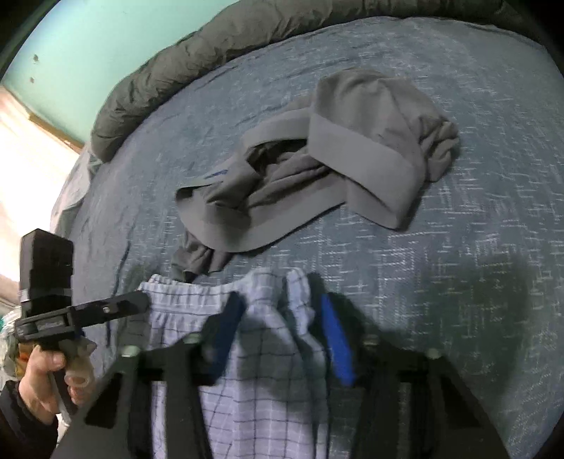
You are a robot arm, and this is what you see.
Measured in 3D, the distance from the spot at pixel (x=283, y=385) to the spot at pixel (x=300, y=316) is 3.6 centimeters.
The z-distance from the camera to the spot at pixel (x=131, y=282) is 19.7 centimeters.
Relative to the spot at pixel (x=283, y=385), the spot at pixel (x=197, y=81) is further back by 36.8 centimeters.
